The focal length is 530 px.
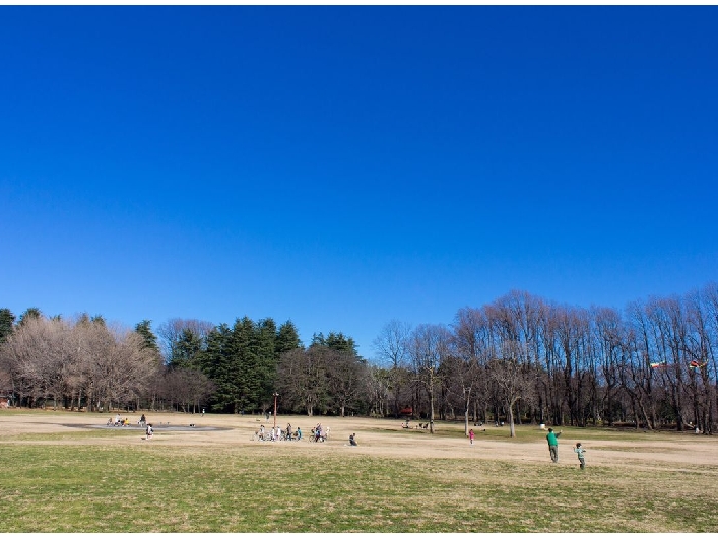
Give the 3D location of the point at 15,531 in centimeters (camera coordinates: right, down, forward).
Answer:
(-737, 564, 1132)

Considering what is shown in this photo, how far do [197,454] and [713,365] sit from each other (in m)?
75.1

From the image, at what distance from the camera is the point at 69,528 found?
11656mm

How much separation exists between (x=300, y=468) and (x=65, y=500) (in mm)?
11246

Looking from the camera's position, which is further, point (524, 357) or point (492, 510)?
point (524, 357)

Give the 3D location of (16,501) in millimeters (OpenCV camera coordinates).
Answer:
(-9203, 6272, 14181)

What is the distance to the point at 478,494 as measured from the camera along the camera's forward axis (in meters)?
17.8

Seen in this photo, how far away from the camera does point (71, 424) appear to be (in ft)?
178

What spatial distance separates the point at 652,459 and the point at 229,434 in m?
33.8

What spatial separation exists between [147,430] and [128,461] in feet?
56.1

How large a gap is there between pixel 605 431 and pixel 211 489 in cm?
7043

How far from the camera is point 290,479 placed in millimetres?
20158

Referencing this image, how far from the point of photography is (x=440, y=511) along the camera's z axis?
1486 cm

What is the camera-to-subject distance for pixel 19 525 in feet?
38.8

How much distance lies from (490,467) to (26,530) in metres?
20.9

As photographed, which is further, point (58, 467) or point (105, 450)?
point (105, 450)

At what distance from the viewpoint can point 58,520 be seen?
12.4m

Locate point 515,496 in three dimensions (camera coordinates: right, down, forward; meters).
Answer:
(5.18, 7.56, 17.66)

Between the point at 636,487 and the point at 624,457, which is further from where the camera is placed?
the point at 624,457

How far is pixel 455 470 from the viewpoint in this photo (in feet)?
81.1

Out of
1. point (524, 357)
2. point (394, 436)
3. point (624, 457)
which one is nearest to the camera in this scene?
point (624, 457)

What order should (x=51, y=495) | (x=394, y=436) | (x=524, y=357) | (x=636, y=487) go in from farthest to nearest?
(x=524, y=357) → (x=394, y=436) → (x=636, y=487) → (x=51, y=495)

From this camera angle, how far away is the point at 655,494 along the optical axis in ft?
61.4
